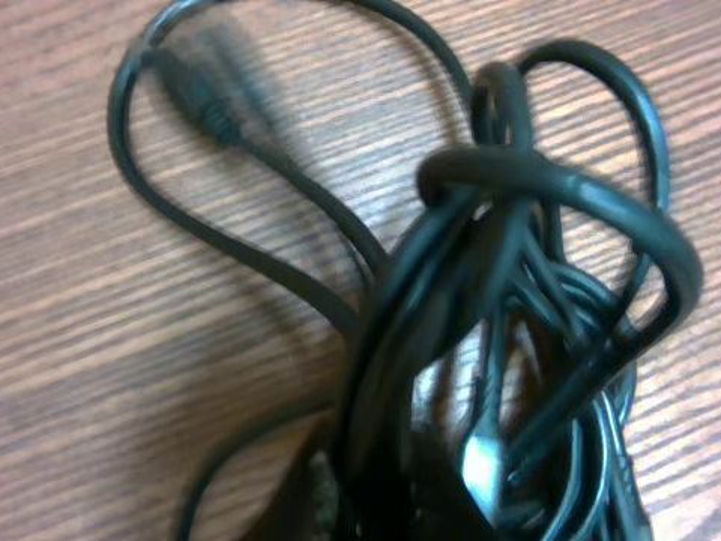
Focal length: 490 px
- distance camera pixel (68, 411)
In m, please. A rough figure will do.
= 0.13
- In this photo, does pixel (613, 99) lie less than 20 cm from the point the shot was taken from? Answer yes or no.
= yes
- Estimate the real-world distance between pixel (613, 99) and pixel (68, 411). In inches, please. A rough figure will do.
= 7
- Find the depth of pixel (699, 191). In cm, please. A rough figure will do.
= 14
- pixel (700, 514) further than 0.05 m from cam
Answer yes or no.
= yes
